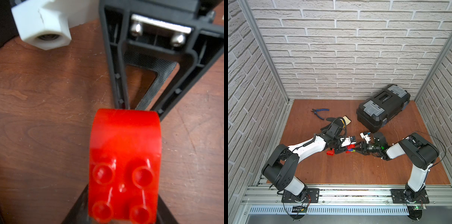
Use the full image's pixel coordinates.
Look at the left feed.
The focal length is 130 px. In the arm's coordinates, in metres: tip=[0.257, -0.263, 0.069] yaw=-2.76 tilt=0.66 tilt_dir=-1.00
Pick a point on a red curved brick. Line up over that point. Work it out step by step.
Red curved brick: at (123, 155)
Going straight down, the gripper lands at: (120, 186)
Gap right in the picture: about 0.007 m
Gap up in the picture: about 0.025 m
Picture right, in the arm's axes = (cos(yaw), sin(yaw)) = (cos(-2.76), sin(-2.76)) = (-0.928, -0.372)
Picture up, in the arm's axes = (-sin(yaw), cos(yaw)) = (0.372, -0.928)
Move = gap right * picture right + gap up * picture up = 0.007 * (-0.928, -0.372) + 0.025 * (0.372, -0.928) = (0.003, -0.026) m
New position = tip + move = (0.257, -0.263) + (0.003, -0.026) = (0.260, -0.289) m
Distance to move = sqrt(0.003^2 + (-0.026)^2) = 0.026 m
Lined up before moving (within 0.02 m)? 0.026 >= 0.02, so no
